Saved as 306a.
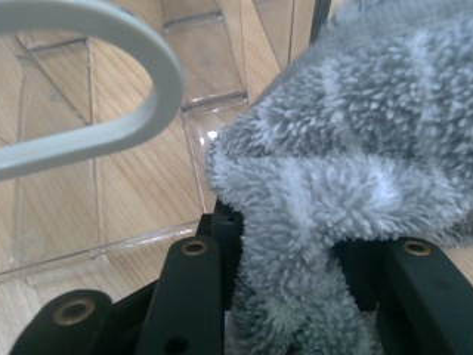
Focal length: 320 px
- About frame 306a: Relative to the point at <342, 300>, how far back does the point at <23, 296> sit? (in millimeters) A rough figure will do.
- 87 mm, approximately.
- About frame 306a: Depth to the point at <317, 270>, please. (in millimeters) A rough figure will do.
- Somewhere near 75 mm.
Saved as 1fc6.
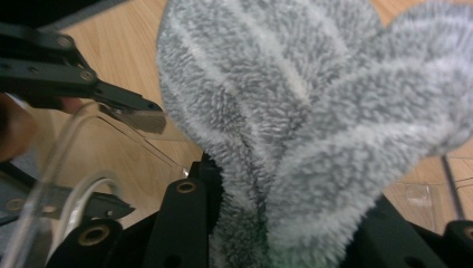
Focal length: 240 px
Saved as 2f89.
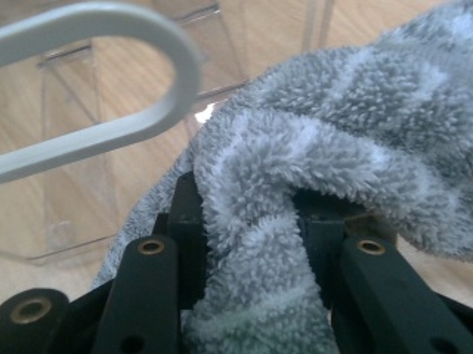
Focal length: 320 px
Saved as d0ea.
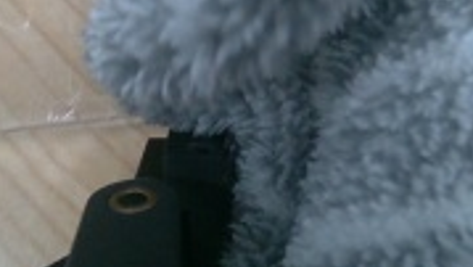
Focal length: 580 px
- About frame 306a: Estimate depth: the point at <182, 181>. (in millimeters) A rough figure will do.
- It's roughly 182 mm from the lens.
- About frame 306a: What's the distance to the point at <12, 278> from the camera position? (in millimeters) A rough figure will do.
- 170 mm from the camera.
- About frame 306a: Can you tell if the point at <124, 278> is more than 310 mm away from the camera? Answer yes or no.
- no
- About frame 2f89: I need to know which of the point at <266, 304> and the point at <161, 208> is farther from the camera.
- I'd go with the point at <161, 208>.
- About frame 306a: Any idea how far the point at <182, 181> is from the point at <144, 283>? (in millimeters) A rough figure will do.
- Close to 56 mm.
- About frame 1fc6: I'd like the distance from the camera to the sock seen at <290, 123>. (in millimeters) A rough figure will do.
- Looks like 69 mm.
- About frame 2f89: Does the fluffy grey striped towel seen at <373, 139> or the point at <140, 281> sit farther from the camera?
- It would be the fluffy grey striped towel seen at <373, 139>.
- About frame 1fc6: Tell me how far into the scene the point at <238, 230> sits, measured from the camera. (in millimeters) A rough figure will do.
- Maybe 80 mm.
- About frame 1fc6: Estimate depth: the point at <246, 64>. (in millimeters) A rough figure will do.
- It's about 69 mm away.
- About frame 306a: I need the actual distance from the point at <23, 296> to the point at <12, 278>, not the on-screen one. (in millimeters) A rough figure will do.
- Roughly 12 mm in a straight line.
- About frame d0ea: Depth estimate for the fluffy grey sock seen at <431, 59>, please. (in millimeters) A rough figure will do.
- 65 mm.
